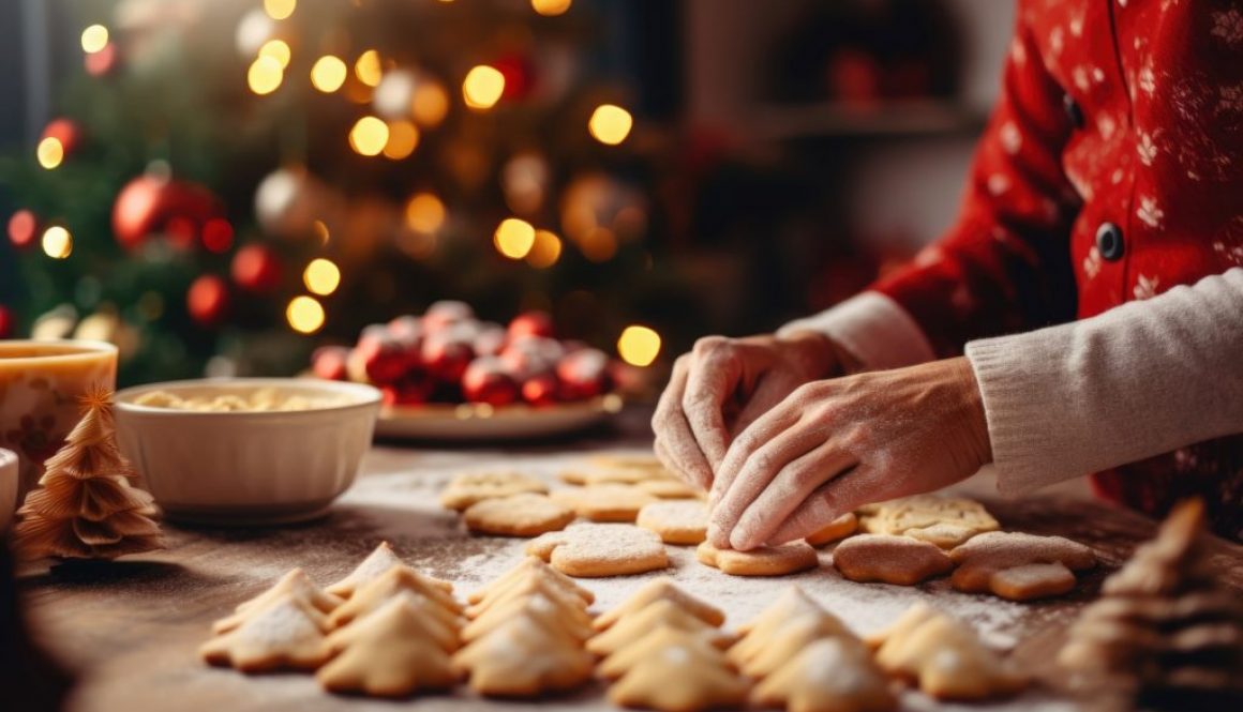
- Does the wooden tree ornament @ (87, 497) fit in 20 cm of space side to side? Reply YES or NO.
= YES
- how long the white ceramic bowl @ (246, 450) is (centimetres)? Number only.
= 14.4
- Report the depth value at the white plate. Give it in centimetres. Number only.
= 131.0
